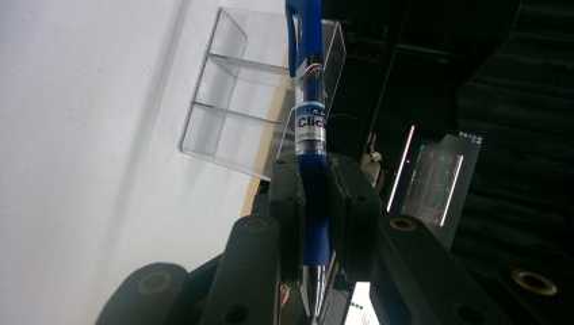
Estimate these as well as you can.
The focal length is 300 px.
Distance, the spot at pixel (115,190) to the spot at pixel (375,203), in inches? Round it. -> That's roughly 7 inches.
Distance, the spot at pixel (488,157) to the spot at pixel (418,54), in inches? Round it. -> That's roughly 35 inches.
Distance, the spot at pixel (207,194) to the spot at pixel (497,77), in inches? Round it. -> That's roughly 89 inches.
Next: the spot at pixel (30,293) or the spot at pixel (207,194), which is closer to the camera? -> The spot at pixel (30,293) sits closer.
